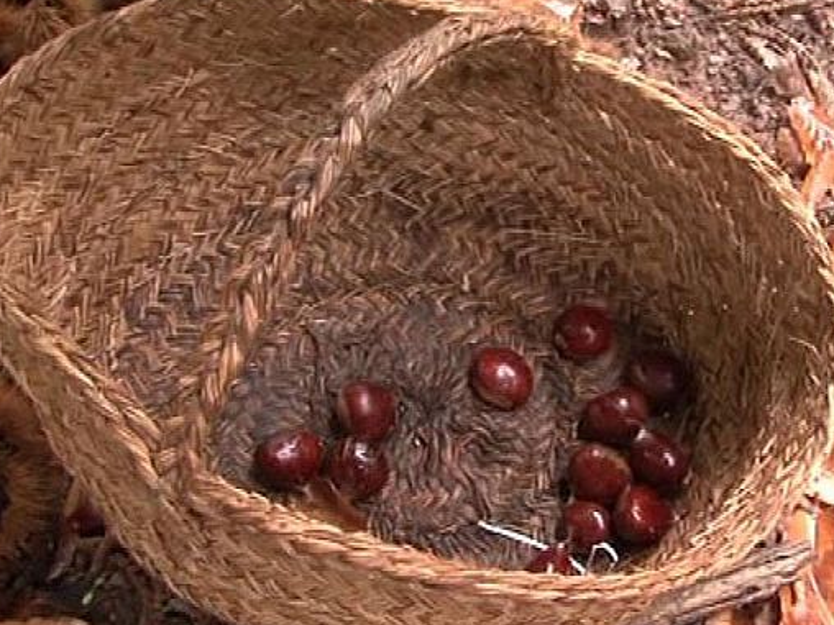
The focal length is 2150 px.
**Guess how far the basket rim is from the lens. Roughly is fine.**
80 cm.

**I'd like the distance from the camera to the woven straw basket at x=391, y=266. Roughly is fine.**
107 cm.

